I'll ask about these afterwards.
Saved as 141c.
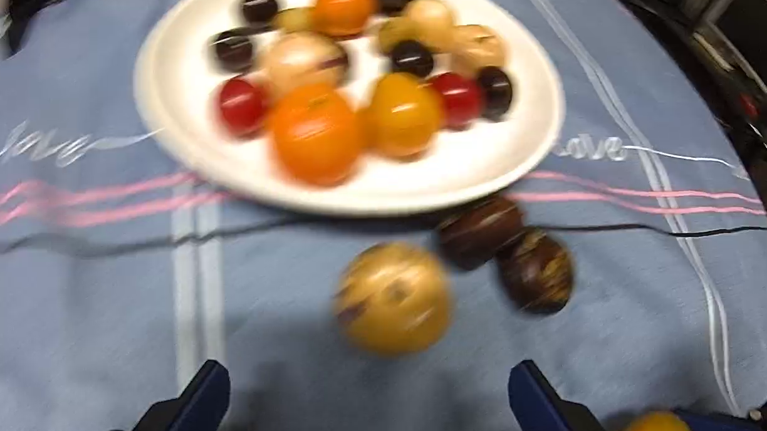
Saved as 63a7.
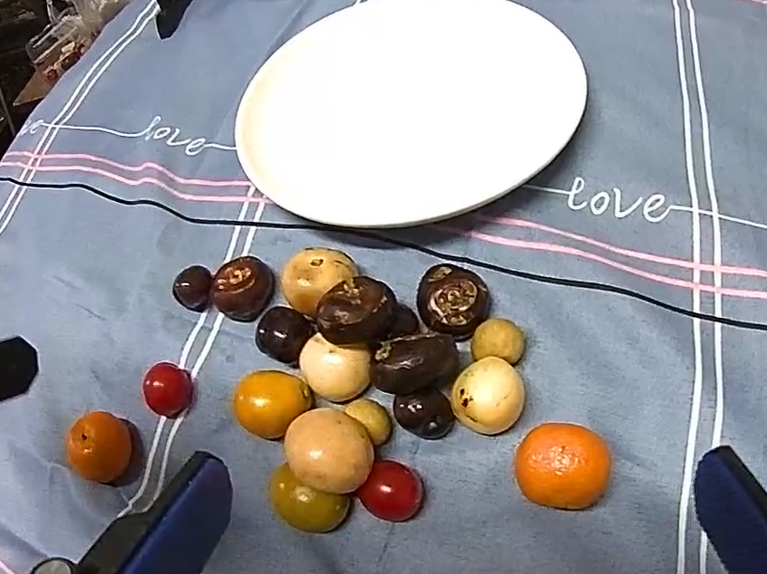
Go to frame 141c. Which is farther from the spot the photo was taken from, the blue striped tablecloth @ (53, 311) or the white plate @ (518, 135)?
The white plate is the farther one.

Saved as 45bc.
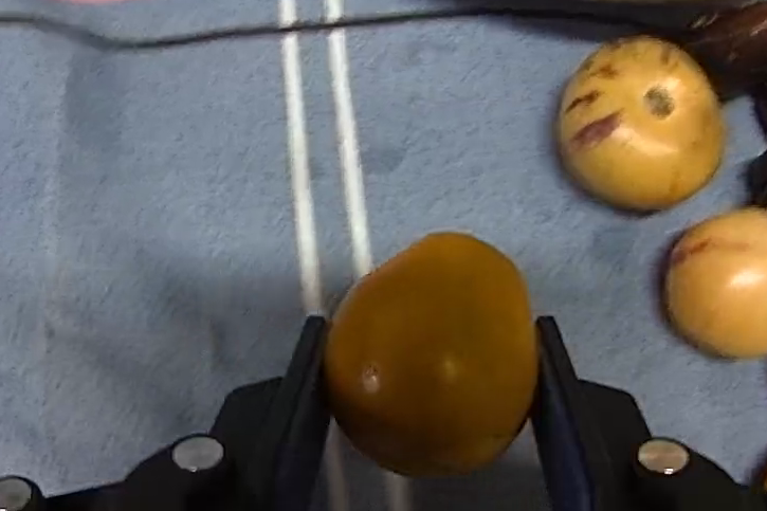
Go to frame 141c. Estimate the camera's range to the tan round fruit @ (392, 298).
14.0 cm or so.

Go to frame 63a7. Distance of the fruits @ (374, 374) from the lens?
It's roughly 27.4 cm from the lens.

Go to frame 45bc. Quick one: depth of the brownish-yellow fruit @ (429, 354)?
The brownish-yellow fruit @ (429, 354) sits about 9.2 cm away.

